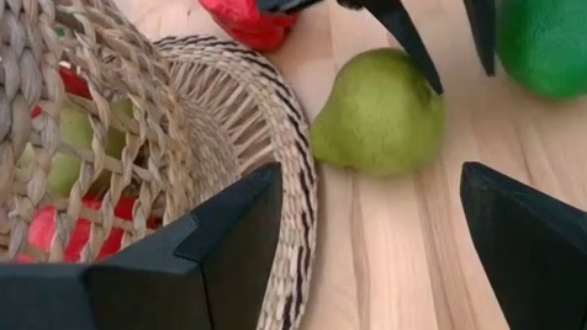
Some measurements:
Vertical direction in the photo, the yellow-green pear to the bright green lime: up.
To reach the yellow-green pear, the bright green lime would have to move horizontally in the image, toward the left.
